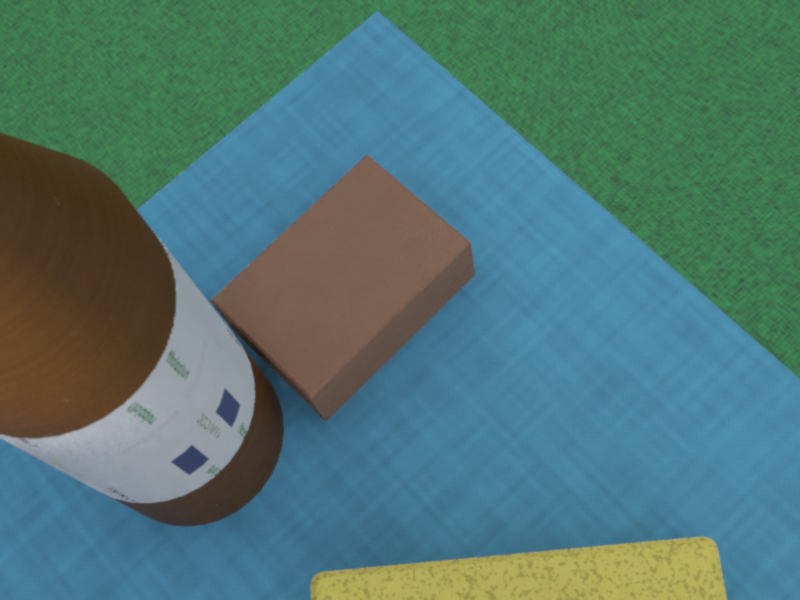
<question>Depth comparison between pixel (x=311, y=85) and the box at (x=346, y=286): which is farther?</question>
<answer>pixel (x=311, y=85)</answer>
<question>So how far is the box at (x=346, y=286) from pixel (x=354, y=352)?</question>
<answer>about 2.2 centimeters</answer>
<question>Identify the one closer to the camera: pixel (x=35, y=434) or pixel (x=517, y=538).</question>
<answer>pixel (x=35, y=434)</answer>
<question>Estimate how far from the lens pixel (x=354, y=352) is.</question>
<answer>about 33.6 centimeters</answer>
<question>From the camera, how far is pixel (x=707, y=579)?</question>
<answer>about 29.9 centimeters</answer>
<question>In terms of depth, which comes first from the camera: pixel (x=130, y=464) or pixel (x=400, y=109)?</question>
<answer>pixel (x=130, y=464)</answer>
